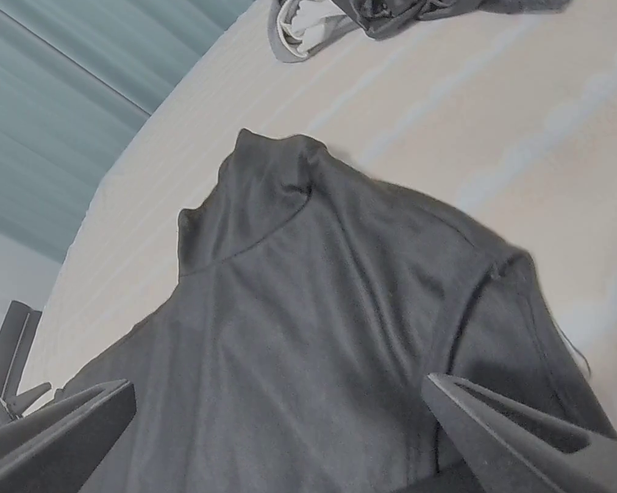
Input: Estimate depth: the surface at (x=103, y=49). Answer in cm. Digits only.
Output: 117.2
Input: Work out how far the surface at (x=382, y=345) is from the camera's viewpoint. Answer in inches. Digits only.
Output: 5.4
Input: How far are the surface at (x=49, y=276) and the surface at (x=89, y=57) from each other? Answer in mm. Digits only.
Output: 1803
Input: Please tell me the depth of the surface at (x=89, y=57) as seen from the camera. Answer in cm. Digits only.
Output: 117.8
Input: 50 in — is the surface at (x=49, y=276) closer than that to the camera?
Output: no
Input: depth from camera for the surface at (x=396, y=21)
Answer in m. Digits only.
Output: 0.233
